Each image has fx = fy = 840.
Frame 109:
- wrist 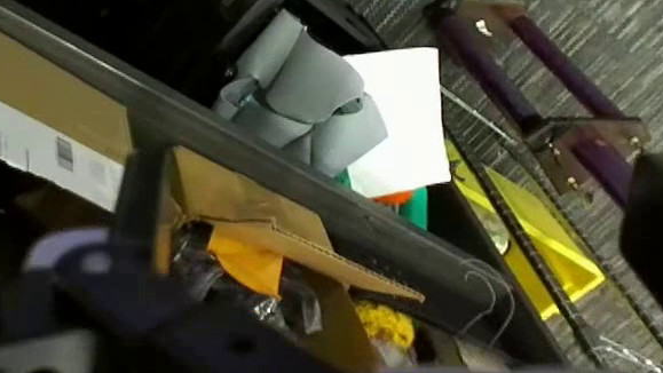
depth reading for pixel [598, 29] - 80.9in
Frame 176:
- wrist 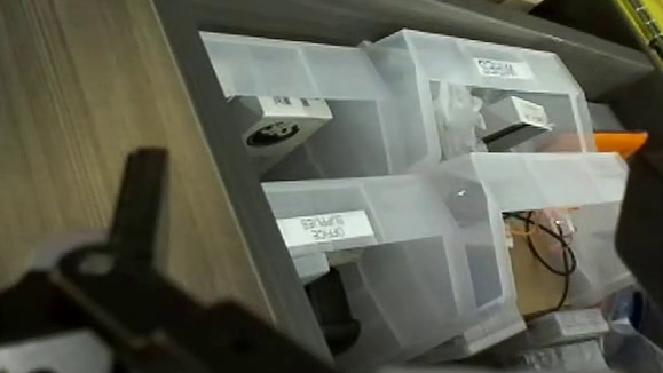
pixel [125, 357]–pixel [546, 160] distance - 27.0in
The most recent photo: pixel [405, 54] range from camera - 27.4in
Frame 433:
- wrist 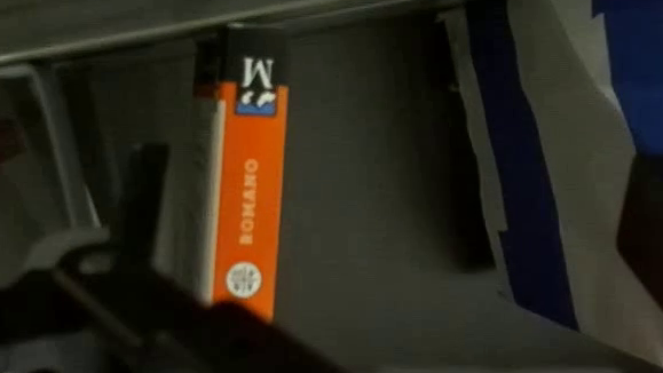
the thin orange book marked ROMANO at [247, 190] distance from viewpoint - 7.4in
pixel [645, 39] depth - 14.1in
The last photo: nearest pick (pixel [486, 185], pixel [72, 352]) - pixel [72, 352]
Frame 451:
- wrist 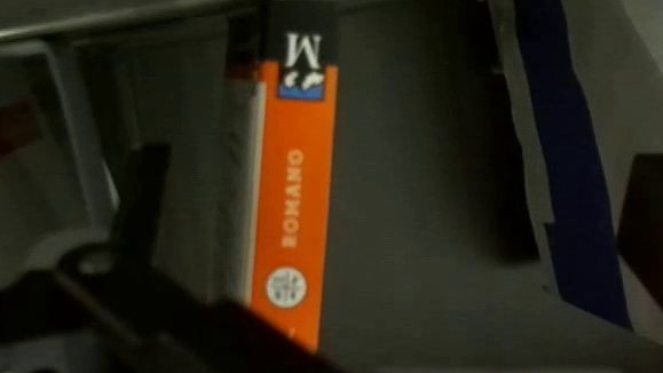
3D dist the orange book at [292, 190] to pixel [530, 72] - 13.1in
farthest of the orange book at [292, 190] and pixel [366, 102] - pixel [366, 102]
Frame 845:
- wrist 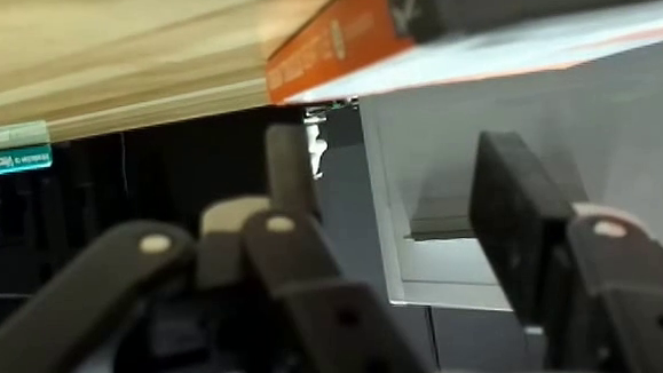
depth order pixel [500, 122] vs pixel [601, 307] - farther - pixel [500, 122]
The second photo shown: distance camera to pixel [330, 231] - 22.0in
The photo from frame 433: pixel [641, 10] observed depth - 14.0in
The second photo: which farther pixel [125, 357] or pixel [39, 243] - pixel [39, 243]
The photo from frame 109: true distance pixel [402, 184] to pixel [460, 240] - 6.9in
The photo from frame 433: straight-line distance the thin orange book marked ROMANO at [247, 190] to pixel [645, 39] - 9.2in
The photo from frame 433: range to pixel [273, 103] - 7.4in
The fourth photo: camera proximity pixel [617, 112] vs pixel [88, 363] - pixel [88, 363]
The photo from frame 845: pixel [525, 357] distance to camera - 284.9in
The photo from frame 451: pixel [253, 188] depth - 6.5in
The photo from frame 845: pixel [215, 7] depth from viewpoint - 5.8in
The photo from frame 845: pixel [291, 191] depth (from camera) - 5.4in
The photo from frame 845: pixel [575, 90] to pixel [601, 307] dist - 49.9in
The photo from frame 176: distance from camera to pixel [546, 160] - 29.6in
